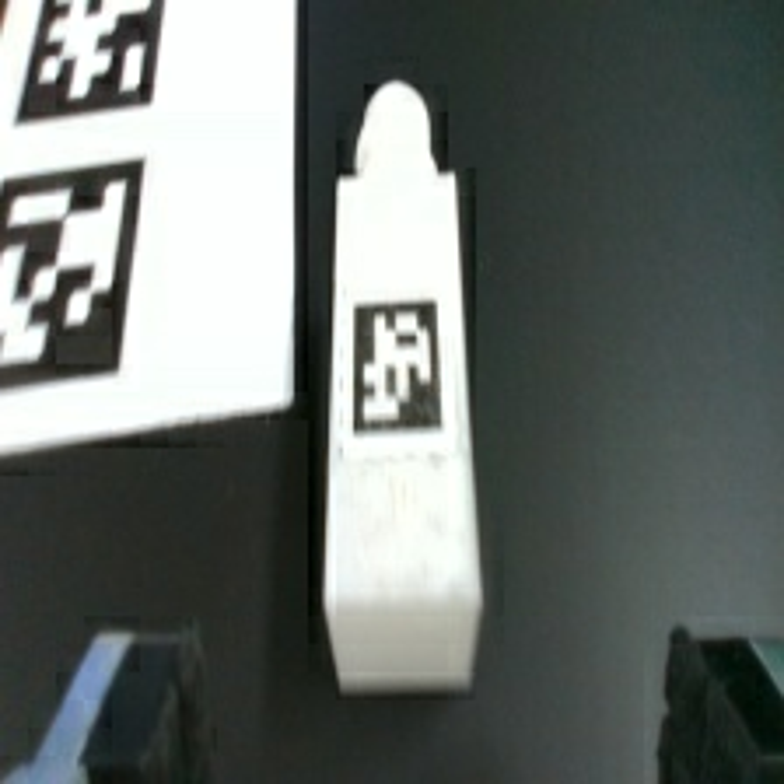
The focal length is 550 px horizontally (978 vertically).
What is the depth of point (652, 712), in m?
0.130
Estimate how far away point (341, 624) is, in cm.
11.2
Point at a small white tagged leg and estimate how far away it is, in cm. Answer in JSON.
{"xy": [400, 568], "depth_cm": 10.9}
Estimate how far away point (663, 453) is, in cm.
15.1
